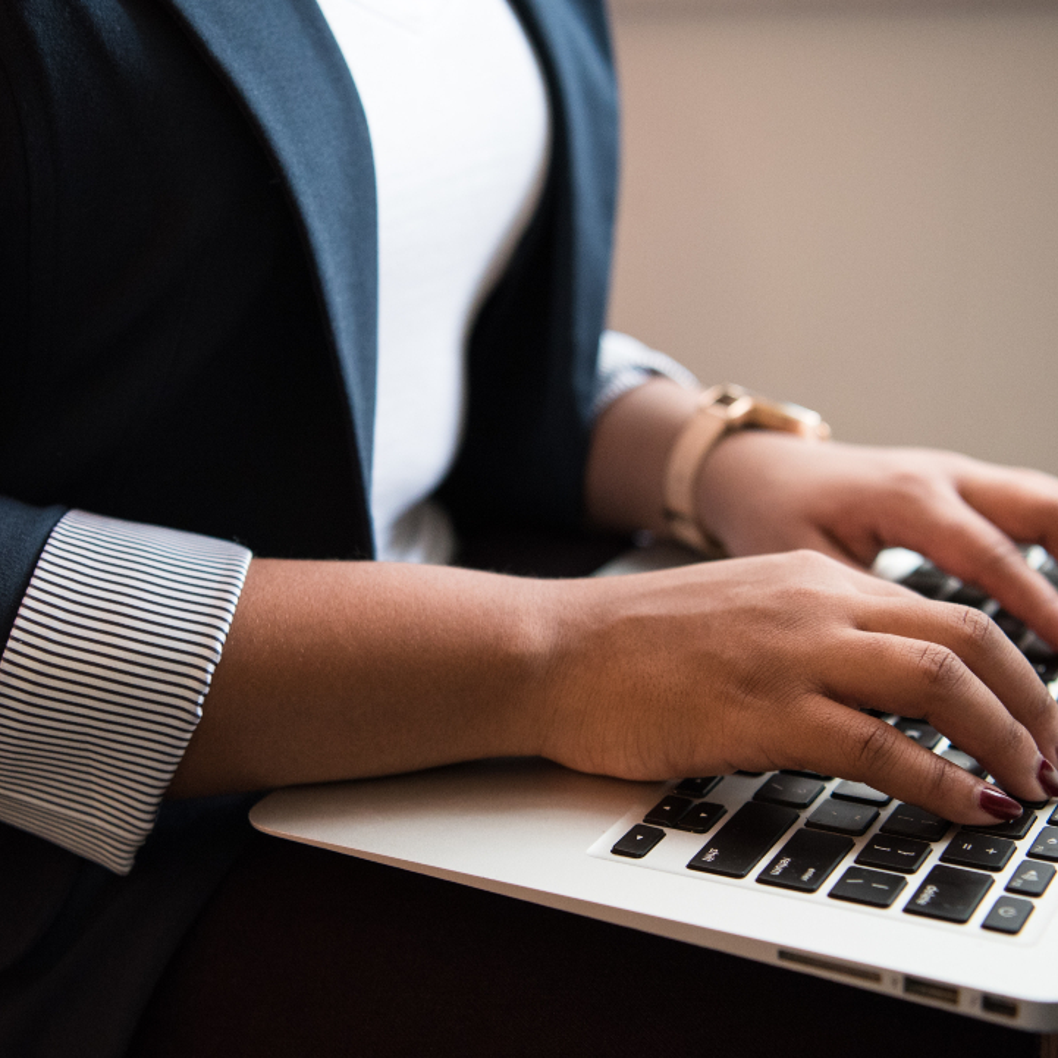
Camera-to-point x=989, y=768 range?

0.412 m

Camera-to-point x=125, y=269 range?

0.477 m

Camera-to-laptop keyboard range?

0.400 m

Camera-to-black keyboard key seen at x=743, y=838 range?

0.406 m

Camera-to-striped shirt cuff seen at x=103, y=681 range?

0.429 m

